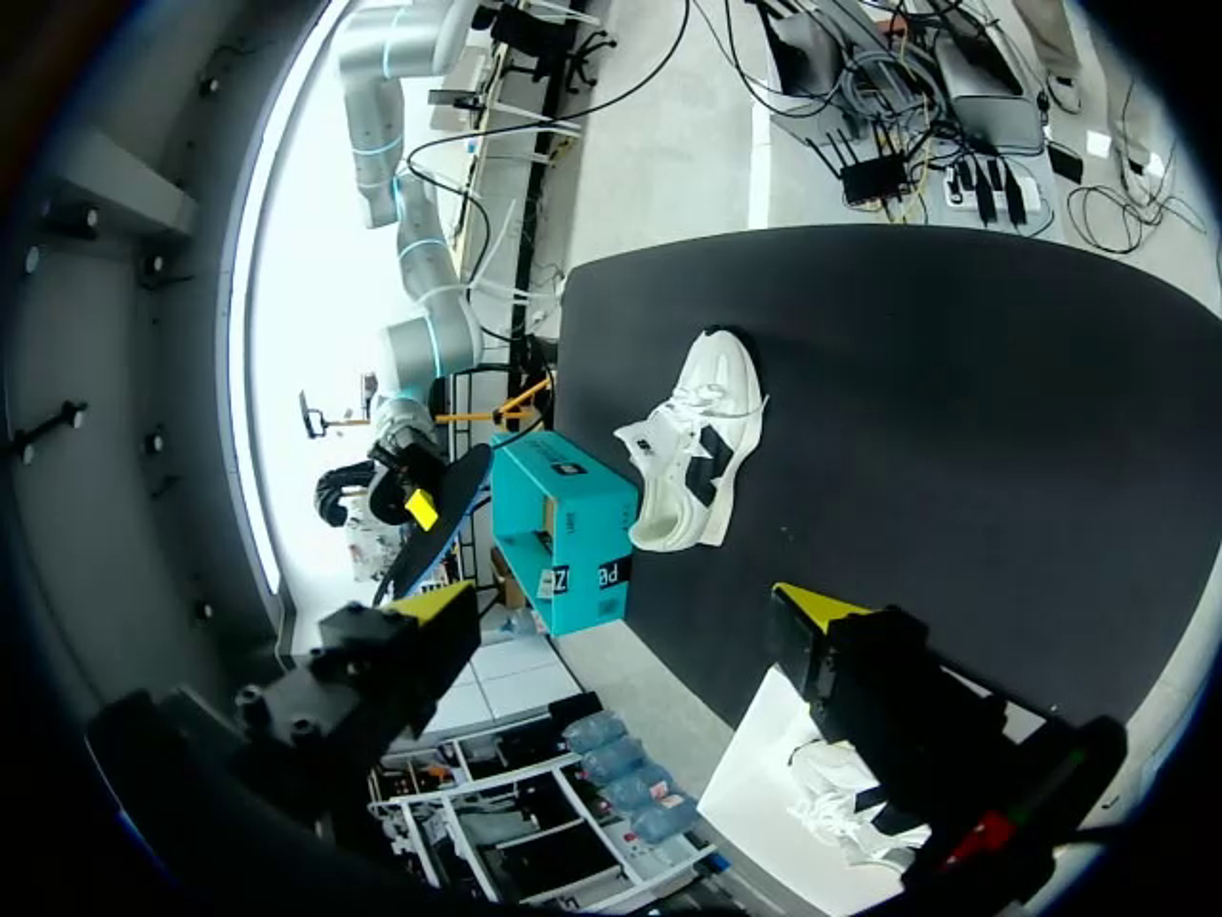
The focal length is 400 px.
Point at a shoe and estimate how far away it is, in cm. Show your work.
Location: (697, 438)
Endpoints: (646, 549), (725, 332)
Size in pixels = sqrt((725 - 646)^2 + (549 - 332)^2) = 231 px
True size ≈ 27.9 cm
Distance = focal length * true size / size in pixels = 400 * 27.9 / 231 = 48.3 cm
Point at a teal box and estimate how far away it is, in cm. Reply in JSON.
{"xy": [562, 507], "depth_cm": 61.5}
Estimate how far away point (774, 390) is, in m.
0.442
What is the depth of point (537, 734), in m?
2.376
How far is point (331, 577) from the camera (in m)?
2.999
